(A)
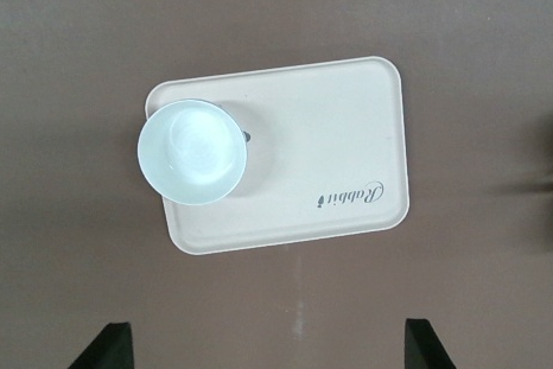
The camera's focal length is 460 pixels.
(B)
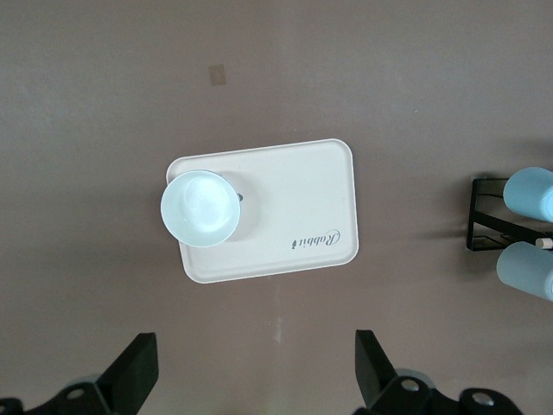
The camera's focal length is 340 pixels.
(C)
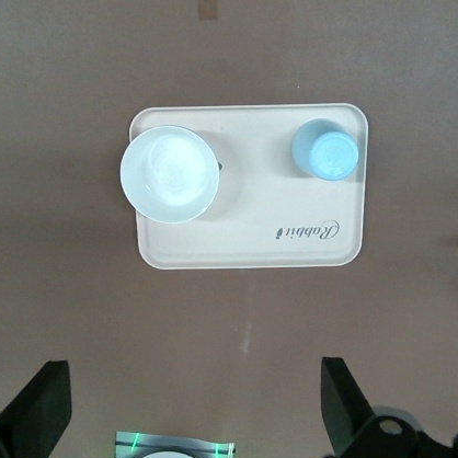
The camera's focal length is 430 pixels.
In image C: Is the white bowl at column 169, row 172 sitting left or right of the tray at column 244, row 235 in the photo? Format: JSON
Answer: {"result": "left"}
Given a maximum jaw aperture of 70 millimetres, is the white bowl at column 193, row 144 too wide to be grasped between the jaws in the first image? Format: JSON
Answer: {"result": true}
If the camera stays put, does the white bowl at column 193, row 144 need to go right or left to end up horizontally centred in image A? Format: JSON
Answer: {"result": "right"}
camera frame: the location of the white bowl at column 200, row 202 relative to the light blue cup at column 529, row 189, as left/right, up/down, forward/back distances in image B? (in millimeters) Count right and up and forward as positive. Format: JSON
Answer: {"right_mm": -484, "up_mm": -17, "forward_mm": 74}
